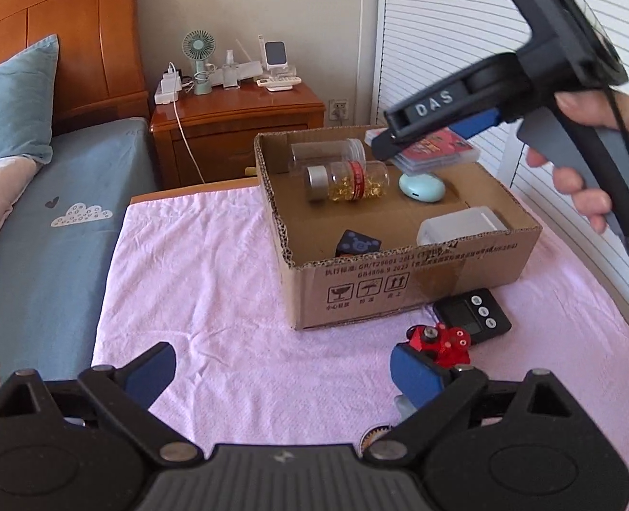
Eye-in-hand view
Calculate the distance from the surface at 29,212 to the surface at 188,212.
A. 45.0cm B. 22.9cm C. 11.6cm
A

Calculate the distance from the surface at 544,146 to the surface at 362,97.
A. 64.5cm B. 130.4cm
B

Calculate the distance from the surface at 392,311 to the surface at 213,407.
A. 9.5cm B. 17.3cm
B

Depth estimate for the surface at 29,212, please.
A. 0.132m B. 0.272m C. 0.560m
C

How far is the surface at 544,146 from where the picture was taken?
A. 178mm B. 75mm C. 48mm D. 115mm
A

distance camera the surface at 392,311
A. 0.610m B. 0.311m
B

